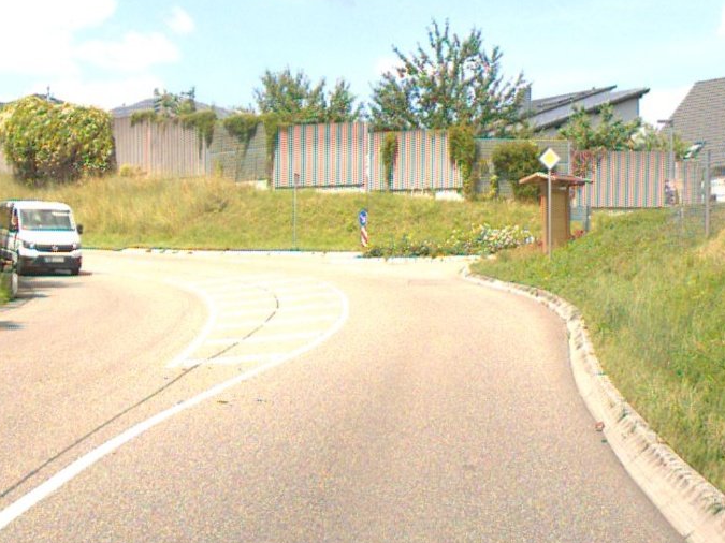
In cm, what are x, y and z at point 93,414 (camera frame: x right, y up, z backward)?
(-221, -112, -1431)

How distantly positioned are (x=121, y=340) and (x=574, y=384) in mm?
8170

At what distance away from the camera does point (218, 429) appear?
43.8 feet

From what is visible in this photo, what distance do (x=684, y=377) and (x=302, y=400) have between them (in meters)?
3.56

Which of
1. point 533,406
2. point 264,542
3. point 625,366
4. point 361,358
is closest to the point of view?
point 264,542

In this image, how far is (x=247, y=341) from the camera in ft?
79.2

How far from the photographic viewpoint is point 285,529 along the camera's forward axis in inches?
354

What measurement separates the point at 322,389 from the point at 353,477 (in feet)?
20.4

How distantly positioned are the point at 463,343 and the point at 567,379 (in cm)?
548

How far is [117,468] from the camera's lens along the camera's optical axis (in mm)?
11202

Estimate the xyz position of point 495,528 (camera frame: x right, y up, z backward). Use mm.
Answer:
(701, -1286, -9141)

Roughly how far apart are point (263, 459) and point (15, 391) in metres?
5.23

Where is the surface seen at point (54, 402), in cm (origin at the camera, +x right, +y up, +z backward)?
(-271, -110, -1524)

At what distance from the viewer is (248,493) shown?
10278 mm

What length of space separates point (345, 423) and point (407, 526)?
16.4 ft

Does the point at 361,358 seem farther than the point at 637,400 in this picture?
Yes

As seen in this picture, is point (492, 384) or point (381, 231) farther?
point (381, 231)

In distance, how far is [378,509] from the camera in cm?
966

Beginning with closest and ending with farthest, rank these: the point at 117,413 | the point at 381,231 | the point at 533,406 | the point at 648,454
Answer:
the point at 648,454 → the point at 117,413 → the point at 533,406 → the point at 381,231

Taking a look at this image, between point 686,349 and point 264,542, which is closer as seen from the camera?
point 264,542

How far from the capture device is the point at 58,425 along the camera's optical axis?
44.0ft

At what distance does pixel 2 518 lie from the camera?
9.06m

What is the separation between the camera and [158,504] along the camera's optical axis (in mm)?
9747
